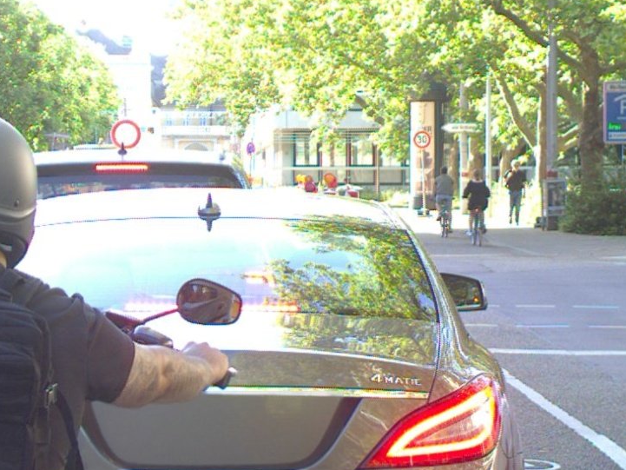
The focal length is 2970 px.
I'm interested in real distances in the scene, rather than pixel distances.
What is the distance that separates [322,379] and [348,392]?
103mm

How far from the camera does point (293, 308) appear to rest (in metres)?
8.61

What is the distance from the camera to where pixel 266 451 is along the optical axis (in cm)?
811

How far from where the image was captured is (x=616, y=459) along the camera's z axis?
51.5ft

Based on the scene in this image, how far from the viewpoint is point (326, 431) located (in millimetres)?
8149

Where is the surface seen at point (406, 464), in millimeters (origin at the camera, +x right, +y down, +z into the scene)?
(256, 622, 8135)

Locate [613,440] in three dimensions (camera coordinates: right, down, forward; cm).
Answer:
(168, 114, 1673)

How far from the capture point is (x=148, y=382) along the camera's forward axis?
5270 mm

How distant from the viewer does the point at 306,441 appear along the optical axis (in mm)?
8126

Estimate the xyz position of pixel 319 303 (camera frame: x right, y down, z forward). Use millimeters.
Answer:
(18, 203, 8915)

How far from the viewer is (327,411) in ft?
26.6

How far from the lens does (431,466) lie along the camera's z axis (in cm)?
810

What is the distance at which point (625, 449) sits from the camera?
1619cm
